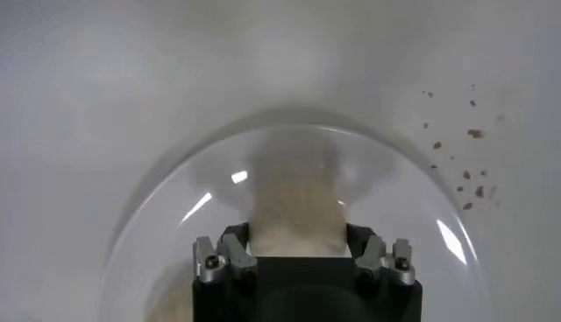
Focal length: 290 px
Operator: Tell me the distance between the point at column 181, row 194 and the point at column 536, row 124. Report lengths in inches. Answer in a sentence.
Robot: The estimated distance from the point at column 536, row 124 to the point at column 181, row 194 is 13.6 inches.
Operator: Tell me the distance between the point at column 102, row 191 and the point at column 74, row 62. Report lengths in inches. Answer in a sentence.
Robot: The estimated distance from the point at column 74, row 62 to the point at column 102, row 191 is 4.6 inches.
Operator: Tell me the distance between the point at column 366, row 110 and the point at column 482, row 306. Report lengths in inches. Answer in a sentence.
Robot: The estimated distance from the point at column 482, row 306 to the point at column 366, row 110 is 7.9 inches.
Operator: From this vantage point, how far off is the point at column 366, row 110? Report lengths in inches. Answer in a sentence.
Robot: The depth of the point at column 366, row 110 is 10.7 inches.
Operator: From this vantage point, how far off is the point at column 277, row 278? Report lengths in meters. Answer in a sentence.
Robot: Looking through the camera, the point at column 277, row 278 is about 0.148 meters away.
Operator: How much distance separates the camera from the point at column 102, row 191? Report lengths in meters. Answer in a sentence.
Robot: Measured from the camera, the point at column 102, row 191 is 0.247 meters away.
